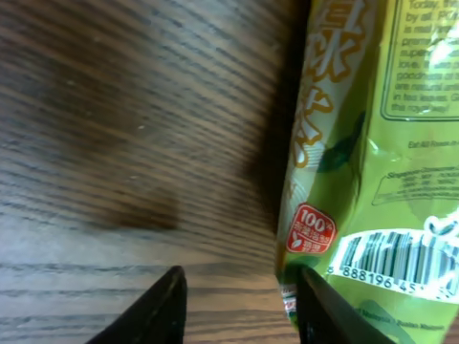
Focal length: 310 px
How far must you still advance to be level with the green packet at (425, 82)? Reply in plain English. Along where the gripper points, the separation between its tips and the green packet is 1.4 cm.
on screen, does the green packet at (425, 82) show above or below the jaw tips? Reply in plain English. The green packet at (425, 82) appears above the jaw tips in the image.
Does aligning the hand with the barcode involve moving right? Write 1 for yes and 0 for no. 1
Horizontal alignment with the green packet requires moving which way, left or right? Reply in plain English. Measured against the claw, the green packet lies right.
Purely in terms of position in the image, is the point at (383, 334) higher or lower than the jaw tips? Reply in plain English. The point at (383, 334) is lower in the image.
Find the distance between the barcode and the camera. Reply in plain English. Along the camera's viewing axis, the barcode is 10.1 cm out.
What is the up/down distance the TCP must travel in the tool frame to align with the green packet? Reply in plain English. The TCP, moving up or down in the tool frame to center on the green packet, needs to go 5.8 cm up.
